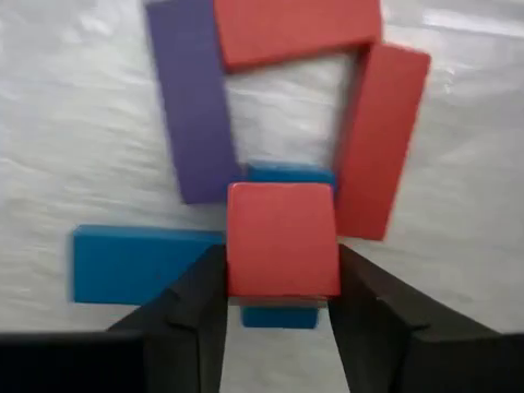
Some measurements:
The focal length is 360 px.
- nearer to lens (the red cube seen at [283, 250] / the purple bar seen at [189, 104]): red cube
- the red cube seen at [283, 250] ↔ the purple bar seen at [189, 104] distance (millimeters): 68
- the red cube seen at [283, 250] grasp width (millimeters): 29
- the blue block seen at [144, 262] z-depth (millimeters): 141
